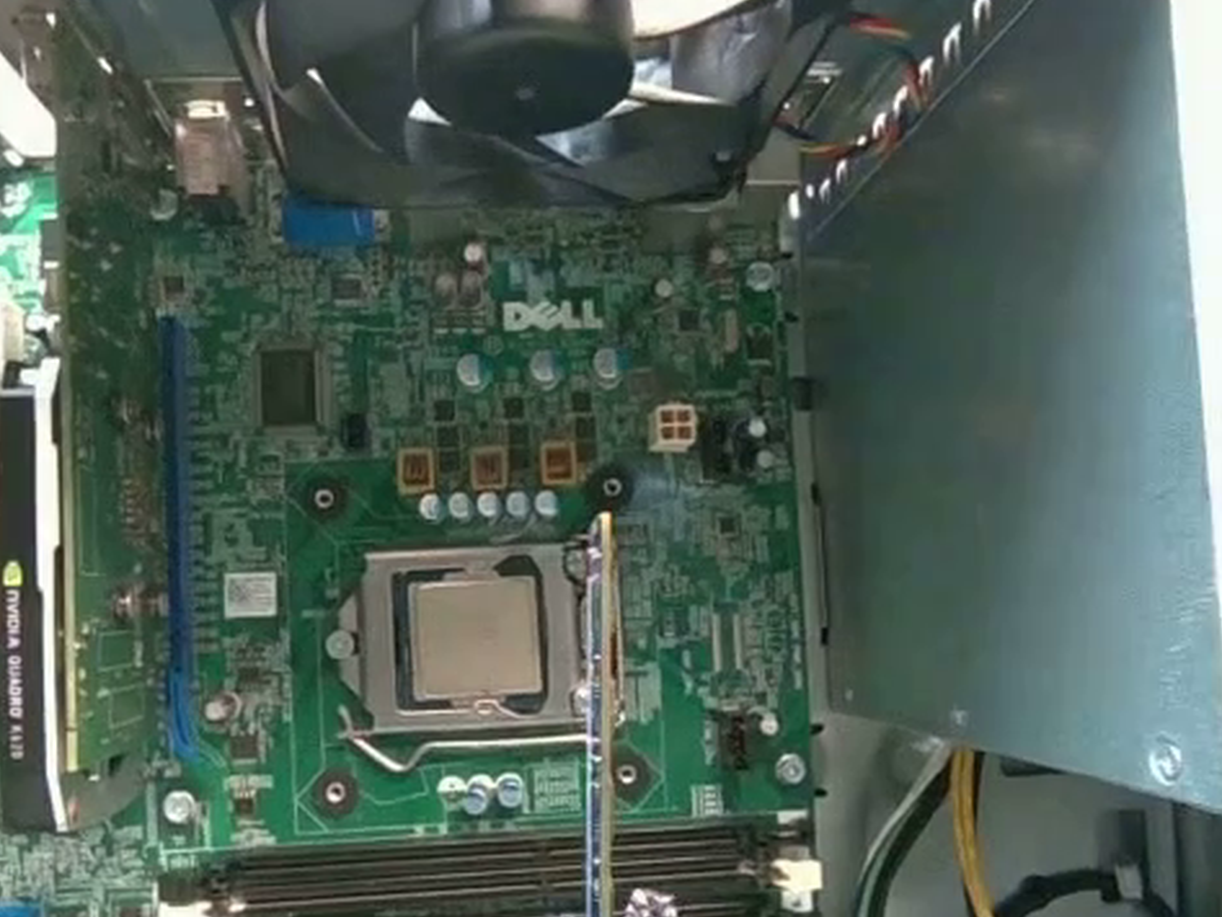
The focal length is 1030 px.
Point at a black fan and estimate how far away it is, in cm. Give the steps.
Location: (497, 65)
Edges: (244, 65), (807, 65)
Size in pixels = 807 - 244 = 563 px
True size: about 9.4 cm
Depth = focal length * true size / size in pixels = 1030 * 9.4 / 563 = 17.2 cm
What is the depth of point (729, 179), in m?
0.213
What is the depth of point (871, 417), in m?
0.246
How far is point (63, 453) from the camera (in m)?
0.190
